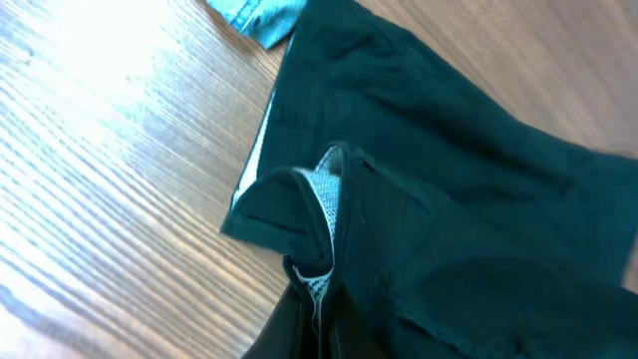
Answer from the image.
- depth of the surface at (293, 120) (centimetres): 27
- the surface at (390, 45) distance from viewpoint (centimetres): 28
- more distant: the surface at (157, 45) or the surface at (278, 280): surface at (278, 280)
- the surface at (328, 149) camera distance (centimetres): 28
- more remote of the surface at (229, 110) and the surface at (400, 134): surface at (400, 134)
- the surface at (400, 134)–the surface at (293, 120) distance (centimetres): 10
